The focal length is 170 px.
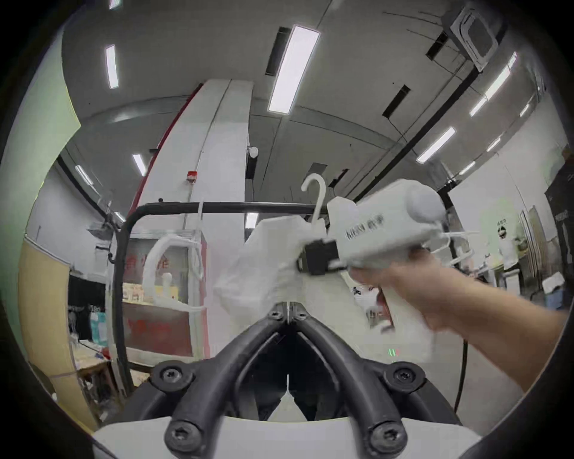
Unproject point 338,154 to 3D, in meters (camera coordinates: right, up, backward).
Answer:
(1.349, 2.024, -4.101)

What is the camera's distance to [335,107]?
3.166 meters

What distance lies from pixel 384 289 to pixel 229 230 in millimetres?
1269

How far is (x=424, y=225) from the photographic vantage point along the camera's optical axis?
0.119 meters

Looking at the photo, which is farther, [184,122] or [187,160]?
[184,122]

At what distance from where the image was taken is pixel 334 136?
11.725ft

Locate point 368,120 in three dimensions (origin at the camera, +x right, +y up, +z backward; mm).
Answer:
(2075, 2804, -3459)

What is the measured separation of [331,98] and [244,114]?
2226mm

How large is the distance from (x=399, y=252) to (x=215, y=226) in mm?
1311

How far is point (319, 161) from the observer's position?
4.289m

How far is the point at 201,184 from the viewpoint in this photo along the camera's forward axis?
54.12 inches

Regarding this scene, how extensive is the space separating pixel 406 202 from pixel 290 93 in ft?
7.355

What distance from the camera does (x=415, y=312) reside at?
131mm

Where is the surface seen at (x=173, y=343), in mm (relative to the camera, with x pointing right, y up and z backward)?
(-625, -622, -664)

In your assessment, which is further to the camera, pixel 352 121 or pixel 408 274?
pixel 352 121

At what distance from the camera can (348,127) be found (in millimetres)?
3594

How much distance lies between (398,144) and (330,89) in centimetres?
256.7

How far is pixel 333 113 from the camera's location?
3.295 metres

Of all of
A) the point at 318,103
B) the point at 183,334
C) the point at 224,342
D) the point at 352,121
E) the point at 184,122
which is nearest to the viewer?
the point at 183,334

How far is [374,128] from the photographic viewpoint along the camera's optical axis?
365.4 centimetres

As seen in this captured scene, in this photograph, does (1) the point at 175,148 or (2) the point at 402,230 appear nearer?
(2) the point at 402,230

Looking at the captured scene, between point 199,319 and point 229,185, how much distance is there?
1.139 metres

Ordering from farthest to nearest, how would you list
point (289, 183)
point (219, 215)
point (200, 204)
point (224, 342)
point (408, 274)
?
point (289, 183), point (219, 215), point (224, 342), point (200, 204), point (408, 274)
